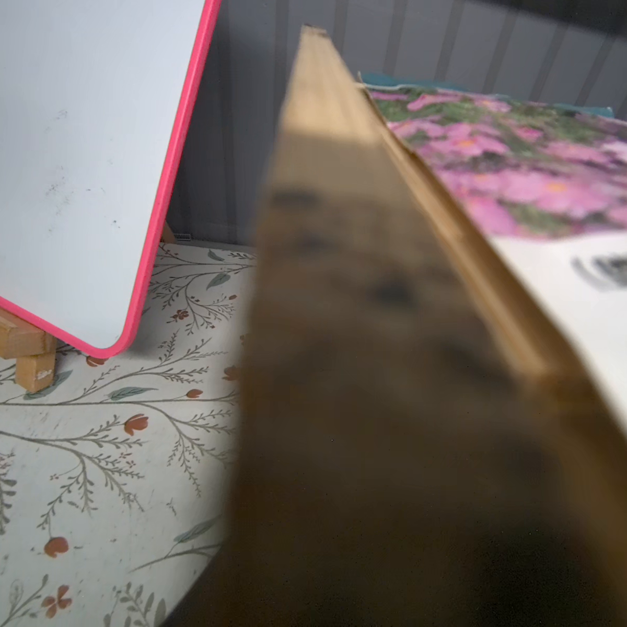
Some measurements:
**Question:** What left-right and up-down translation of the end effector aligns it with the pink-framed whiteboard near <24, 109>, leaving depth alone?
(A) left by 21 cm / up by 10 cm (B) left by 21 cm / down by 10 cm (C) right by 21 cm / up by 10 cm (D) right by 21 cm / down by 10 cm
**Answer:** A

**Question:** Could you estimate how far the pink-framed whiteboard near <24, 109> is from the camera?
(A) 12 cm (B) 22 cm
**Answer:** B

